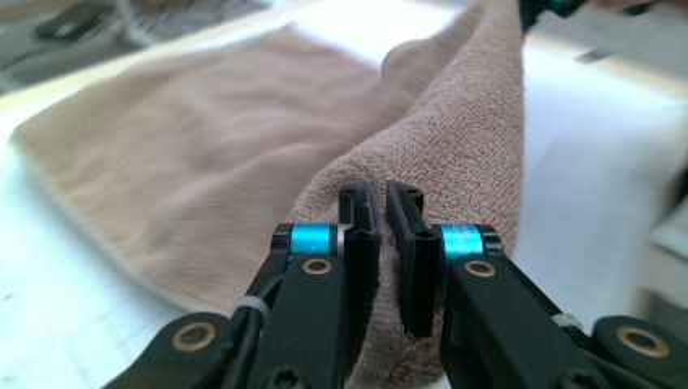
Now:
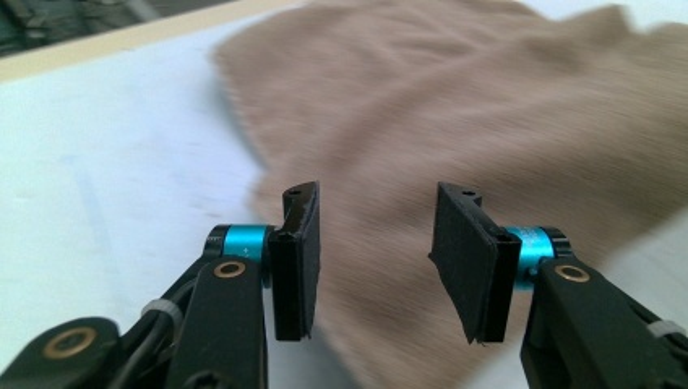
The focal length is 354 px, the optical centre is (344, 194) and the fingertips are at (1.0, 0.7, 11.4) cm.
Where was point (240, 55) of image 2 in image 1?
[47, 133]
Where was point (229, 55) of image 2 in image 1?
[33, 135]
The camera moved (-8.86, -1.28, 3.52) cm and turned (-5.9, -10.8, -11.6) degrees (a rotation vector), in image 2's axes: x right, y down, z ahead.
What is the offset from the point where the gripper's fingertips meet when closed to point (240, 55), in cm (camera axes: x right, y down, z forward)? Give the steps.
Match in image 1: (47, 133)
Lens distortion: small
With the camera's turn undone = (47, 133) rotated by (5.9, 10.8, 11.6) degrees = (158, 57)
Parallax in x = 158 - 240 = -82 px
Pixels from centre = 158 - 344 = -186 px
Depth = (focal length × move right - pixels from centre × move ahead) / parallax = (354 × (-8.86) - (-186) × 3.52) / (-82) = (-3136.44 - (-654.72)) / (-82) = -2481.72 / (-82) = 30.3 cm
Right of the camera = (x - centre x) × depth / focal length = (240 - 344) × 30.3 / 354 = -8.9 cm
Down from the camera = (y - centre y) × depth / focal length = (55 - 194) × 30.3 / 354 = -11.9 cm
Offset = (right, down, depth) - fingertips = (-8.9, -11.9, 30.3) - (1.0, 0.7, 11.4) = (-9.9, -12.6, 18.9) cm
Would the fingertips close on that exact spot? no
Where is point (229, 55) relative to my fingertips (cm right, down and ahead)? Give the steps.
Match in image 1: (33, 135)
Lens distortion: small
With the camera's turn undone = (33, 135) rotated by (5.9, 10.8, 11.6) degrees = (147, 57)
Parallax in x = 147 - 229 = -82 px
Pixels from centre = 147 - 344 = -197 px
Depth = (focal length × move right - pixels from centre × move ahead) / parallax = (354 × (-8.86) - (-197) × 3.52) / (-82) = (-3136.44 - (-693.44)) / (-82) = -2443 / (-82) = 29.8 cm
Right of the camera = (x - centre x) × depth / focal length = (229 - 344) × 29.8 / 354 = -9.7 cm
Down from the camera = (y - centre y) × depth / focal length = (55 - 194) × 29.8 / 354 = -11.7 cm
Offset = (right, down, depth) - fingertips = (-9.7, -11.7, 29.8) - (1.0, 0.7, 11.4) = (-10.7, -12.4, 18.4) cm
Would the fingertips close on that exact spot? no
